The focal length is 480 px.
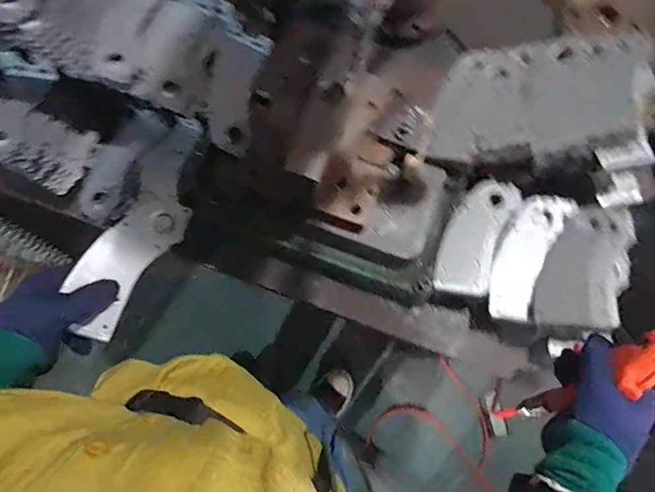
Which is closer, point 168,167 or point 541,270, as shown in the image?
point 541,270

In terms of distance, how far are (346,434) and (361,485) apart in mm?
134

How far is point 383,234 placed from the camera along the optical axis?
0.625 metres

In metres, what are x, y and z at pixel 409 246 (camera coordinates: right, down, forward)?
(0.109, 0.000, 0.630)

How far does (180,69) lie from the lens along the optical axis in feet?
2.116

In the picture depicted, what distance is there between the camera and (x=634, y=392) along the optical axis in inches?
17.19

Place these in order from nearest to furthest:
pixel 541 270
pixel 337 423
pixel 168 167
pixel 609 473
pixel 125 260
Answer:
pixel 609 473
pixel 125 260
pixel 541 270
pixel 168 167
pixel 337 423

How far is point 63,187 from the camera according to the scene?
0.652m

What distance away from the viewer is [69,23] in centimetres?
56.5

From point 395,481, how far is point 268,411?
993 millimetres

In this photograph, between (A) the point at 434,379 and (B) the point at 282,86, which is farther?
(A) the point at 434,379

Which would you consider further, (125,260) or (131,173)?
(131,173)

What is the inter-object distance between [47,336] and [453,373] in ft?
3.660

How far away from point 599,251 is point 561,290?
7.2 cm

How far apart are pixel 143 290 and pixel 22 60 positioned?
31.93 inches

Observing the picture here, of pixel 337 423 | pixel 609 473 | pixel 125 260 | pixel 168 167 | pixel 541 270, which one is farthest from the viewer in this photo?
pixel 337 423

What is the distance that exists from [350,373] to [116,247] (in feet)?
3.180

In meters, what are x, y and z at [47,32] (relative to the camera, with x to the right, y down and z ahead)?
(-0.320, -0.244, 0.543)

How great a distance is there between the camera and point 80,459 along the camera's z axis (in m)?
0.249

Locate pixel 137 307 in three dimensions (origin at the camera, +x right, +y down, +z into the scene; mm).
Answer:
(-539, 175, 1347)

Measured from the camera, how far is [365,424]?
1.344 meters

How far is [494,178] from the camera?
67.6cm

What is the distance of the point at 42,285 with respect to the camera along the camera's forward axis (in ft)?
1.539
